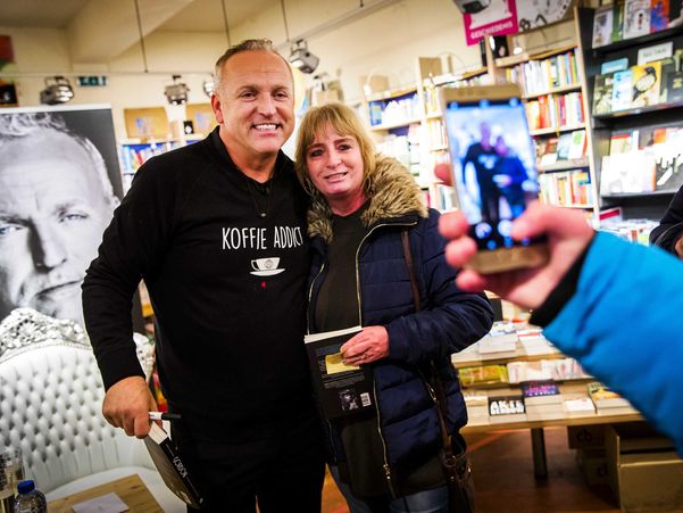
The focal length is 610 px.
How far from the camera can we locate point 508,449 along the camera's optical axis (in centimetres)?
363

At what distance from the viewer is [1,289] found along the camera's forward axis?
344cm

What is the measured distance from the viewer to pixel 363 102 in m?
7.07

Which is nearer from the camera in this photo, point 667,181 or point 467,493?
point 467,493

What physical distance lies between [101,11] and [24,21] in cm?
162

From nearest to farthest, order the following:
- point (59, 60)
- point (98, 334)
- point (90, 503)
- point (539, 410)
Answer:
point (98, 334), point (90, 503), point (539, 410), point (59, 60)

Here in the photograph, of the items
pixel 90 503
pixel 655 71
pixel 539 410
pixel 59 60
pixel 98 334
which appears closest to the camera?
pixel 98 334

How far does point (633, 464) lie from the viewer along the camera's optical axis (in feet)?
8.91

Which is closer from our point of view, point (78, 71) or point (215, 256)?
point (215, 256)

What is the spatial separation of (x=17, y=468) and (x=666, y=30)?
451cm

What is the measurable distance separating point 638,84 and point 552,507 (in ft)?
10.00

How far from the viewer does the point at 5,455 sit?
6.70 feet

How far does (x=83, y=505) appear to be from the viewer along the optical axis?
204 centimetres

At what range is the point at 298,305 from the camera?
172 centimetres

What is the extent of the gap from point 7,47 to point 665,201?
8.90 m

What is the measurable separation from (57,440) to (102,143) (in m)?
1.70

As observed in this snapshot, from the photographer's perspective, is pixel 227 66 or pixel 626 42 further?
pixel 626 42

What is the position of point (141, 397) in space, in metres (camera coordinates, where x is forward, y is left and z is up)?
(1.47, 0.48, -0.34)

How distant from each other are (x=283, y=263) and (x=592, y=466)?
2235 mm

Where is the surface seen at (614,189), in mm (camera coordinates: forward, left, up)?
(4609, -2096, 515)

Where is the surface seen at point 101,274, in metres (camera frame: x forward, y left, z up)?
(1.66, 0.65, -0.05)

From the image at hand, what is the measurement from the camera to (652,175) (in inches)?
171

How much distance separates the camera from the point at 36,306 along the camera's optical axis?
3.52m
